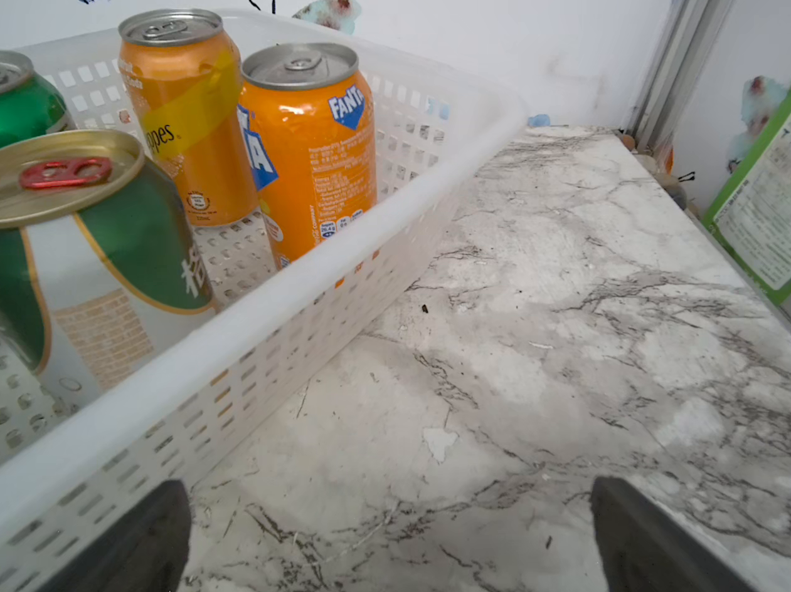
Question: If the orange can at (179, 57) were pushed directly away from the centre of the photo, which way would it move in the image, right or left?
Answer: left

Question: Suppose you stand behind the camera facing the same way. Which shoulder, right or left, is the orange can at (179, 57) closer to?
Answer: left

